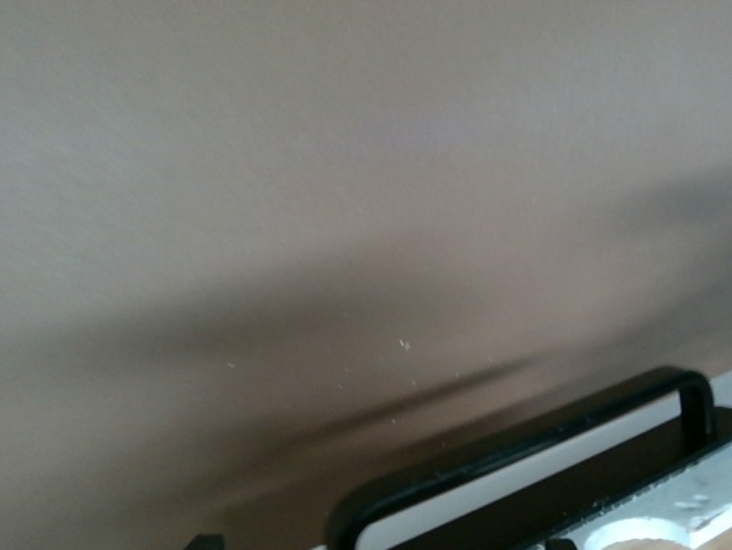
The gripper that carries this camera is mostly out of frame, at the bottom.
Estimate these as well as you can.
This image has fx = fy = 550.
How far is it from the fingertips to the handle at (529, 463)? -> 83 mm in a straight line.
